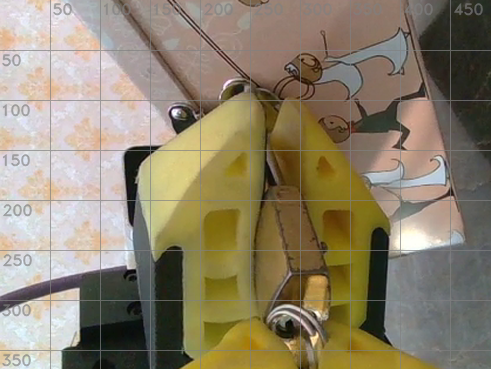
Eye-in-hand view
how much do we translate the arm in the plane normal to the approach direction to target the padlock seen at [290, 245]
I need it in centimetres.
left by 0.5 cm, then up by 2.3 cm
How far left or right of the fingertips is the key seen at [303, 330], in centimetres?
left by 0.2 cm
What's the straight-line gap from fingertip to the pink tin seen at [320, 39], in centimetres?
roughly 7.6 cm
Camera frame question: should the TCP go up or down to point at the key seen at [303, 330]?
up
